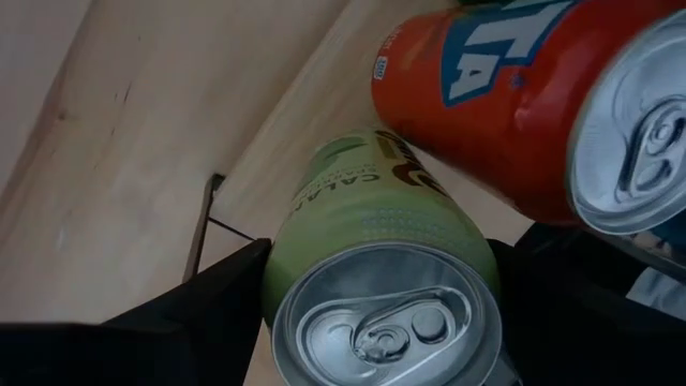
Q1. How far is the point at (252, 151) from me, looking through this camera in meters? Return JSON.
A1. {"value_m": 0.182}

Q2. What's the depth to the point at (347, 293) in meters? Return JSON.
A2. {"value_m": 0.080}

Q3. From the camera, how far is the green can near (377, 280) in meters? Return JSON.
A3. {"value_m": 0.080}

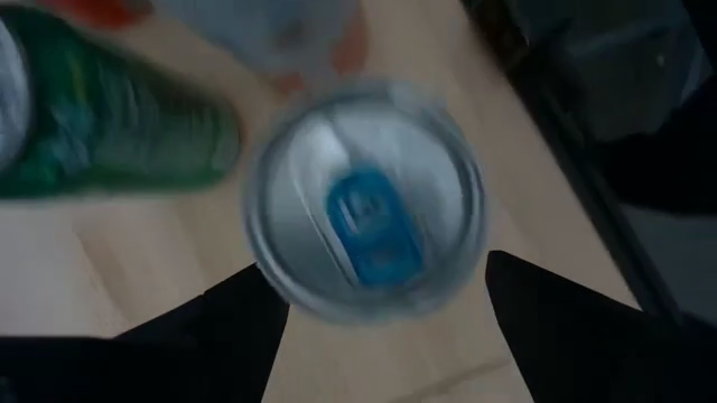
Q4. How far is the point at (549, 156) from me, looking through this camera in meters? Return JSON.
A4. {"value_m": 0.236}

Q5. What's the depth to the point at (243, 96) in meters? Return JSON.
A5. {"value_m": 0.219}

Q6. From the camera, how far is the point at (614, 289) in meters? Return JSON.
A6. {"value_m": 0.238}

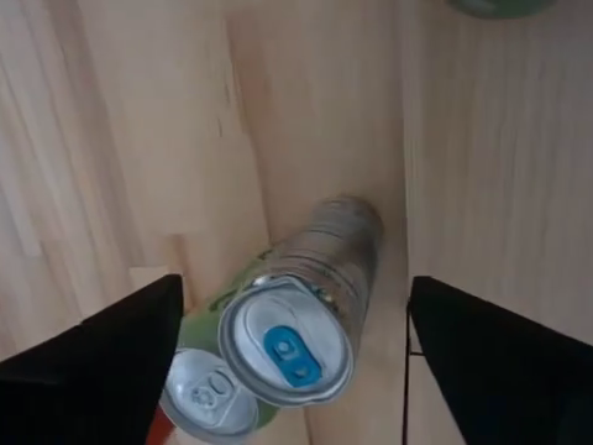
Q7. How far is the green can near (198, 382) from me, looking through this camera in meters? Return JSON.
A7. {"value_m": 0.183}

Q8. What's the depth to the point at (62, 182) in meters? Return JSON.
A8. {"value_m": 0.325}

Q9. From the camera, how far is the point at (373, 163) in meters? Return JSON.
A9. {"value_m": 0.252}

